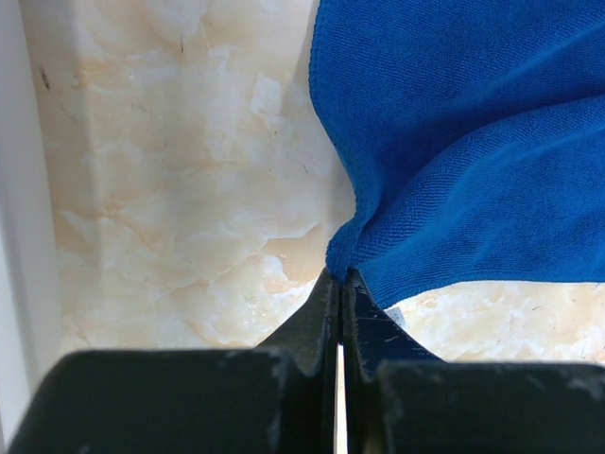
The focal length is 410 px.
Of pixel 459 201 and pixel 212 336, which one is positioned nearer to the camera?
pixel 459 201

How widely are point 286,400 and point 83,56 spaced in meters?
0.187

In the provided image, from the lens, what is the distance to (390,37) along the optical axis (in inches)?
7.05

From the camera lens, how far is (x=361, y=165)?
7.22 inches

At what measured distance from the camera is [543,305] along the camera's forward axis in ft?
0.782

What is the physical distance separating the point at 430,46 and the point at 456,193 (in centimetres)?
6.8

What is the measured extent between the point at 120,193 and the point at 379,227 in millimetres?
118

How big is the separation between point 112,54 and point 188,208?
71 mm

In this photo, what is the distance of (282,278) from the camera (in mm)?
213

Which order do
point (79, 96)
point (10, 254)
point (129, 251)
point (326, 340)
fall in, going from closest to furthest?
1. point (326, 340)
2. point (10, 254)
3. point (79, 96)
4. point (129, 251)

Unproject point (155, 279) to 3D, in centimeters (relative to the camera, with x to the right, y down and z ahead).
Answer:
(-7.1, 2.5, 20.5)

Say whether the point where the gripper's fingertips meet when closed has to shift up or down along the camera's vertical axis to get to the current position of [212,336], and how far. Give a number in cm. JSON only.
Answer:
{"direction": "down", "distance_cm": 3.7}

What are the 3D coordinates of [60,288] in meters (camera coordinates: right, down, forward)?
(-0.112, 0.029, 0.201)

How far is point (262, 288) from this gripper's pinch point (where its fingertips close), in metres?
0.075

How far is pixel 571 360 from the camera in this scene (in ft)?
0.826

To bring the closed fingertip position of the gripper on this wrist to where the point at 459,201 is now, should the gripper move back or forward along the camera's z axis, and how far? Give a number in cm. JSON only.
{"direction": "forward", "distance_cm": 4.1}

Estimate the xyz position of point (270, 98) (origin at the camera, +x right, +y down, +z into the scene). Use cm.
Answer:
(-1.4, -5.8, 18.8)

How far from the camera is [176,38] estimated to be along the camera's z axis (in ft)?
0.583

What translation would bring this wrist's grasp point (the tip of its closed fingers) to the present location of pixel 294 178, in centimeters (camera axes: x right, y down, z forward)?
(-1.8, -4.3, 5.1)

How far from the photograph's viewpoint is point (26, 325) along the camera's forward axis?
0.125m

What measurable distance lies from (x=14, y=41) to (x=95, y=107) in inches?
1.34

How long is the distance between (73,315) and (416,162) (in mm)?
180

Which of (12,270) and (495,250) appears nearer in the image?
(12,270)

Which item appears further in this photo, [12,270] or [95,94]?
[95,94]

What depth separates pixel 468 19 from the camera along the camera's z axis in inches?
7.03

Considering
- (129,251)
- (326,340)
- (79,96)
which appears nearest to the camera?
(326,340)

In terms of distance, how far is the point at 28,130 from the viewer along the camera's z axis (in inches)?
6.50
